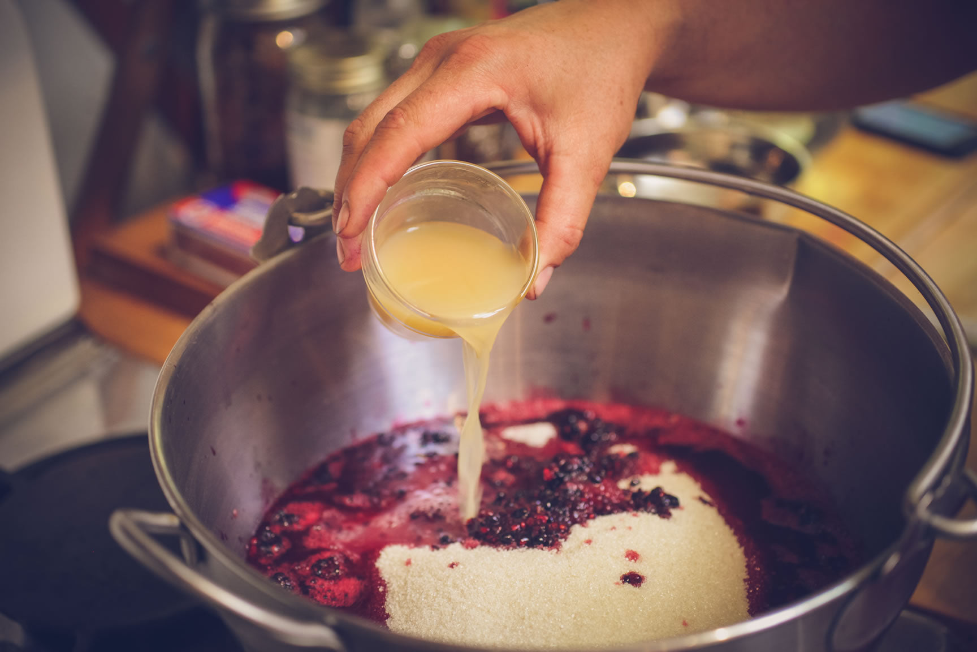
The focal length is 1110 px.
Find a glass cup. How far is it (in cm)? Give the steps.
Position in the image: (445, 205)
Edges: (374, 311), (497, 176)
Size in pixels = sqrt((497 - 374)^2 + (311 - 176)^2) = 183 px
True size ≈ 6.5 cm
Distance from the camera = focal length * true size / size in pixels = 1110 * 6.5 / 183 = 39.4 cm
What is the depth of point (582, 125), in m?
0.391
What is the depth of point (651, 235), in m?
0.453
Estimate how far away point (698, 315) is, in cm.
46.4
